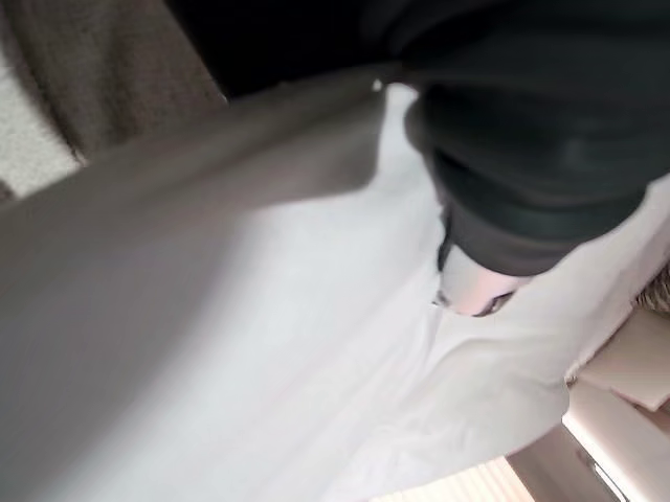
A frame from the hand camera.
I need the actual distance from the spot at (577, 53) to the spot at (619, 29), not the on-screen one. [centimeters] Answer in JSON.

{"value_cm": 1.0}

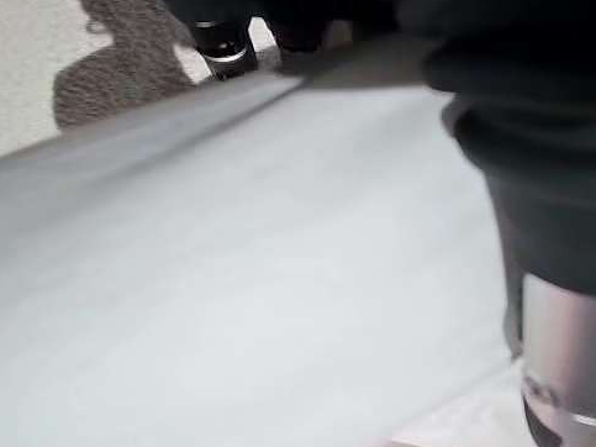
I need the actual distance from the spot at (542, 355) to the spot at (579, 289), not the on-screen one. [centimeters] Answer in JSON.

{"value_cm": 2.6}

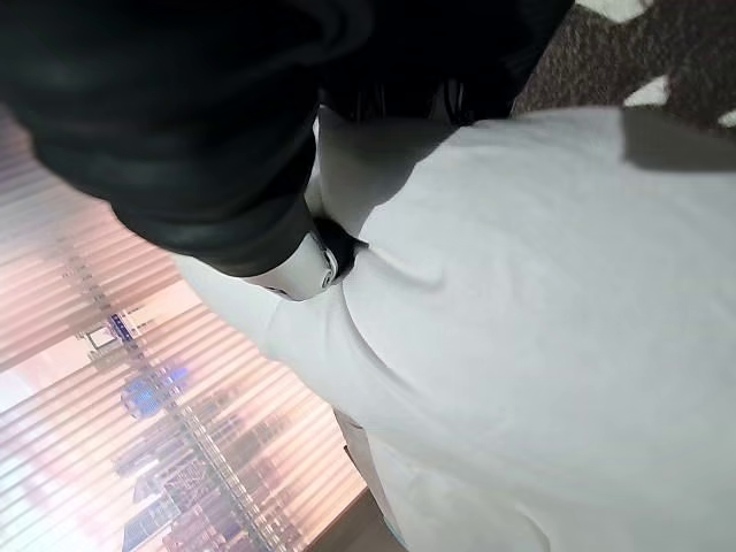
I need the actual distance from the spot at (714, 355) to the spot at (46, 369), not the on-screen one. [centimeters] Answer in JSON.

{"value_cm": 122.6}

